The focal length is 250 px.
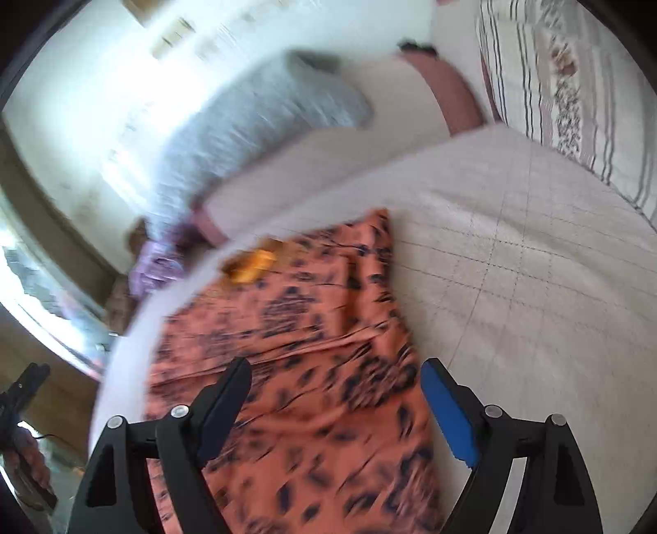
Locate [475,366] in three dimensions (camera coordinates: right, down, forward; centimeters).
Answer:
(12.0, 6.9, 18.1)

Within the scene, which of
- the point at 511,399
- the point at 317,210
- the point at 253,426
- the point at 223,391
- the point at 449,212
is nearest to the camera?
the point at 223,391

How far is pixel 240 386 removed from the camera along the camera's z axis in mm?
95

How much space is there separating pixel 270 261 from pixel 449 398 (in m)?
0.338

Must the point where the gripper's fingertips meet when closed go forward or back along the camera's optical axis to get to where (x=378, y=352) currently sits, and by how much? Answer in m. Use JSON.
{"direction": "forward", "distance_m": 0.082}

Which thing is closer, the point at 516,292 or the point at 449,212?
the point at 516,292

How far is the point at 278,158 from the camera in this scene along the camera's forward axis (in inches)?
18.29

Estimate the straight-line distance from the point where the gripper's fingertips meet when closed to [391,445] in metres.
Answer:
0.096

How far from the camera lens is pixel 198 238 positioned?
23.81 inches

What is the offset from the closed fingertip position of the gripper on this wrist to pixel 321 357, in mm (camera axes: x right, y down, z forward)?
(-11, 34, 108)

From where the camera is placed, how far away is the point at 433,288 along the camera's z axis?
9.82 inches

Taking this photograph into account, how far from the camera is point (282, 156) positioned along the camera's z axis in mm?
462

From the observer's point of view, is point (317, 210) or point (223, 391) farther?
point (317, 210)

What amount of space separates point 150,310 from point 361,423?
0.608 metres

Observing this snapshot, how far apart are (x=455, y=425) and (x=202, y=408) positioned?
89mm

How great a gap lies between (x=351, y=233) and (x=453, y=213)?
0.468ft

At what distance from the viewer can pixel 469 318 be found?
0.210 metres

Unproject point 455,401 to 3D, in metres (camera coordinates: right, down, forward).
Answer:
(0.045, 0.042, 0.076)

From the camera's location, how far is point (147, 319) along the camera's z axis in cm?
50.3

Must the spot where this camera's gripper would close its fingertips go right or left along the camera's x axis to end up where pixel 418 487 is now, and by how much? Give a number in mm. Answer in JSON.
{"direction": "right", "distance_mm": 59}

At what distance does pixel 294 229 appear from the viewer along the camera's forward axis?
0.454m

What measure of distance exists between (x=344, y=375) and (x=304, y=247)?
20.2cm

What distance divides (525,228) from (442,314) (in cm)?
15.6

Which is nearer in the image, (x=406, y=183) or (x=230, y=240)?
(x=406, y=183)

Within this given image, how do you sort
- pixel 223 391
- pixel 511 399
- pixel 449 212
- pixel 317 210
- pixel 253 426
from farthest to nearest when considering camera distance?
pixel 317 210, pixel 449 212, pixel 253 426, pixel 511 399, pixel 223 391

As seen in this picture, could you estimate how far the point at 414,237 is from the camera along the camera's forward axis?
1.016ft

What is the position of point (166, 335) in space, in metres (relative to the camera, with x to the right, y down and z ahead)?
(-0.312, 0.096, 0.398)
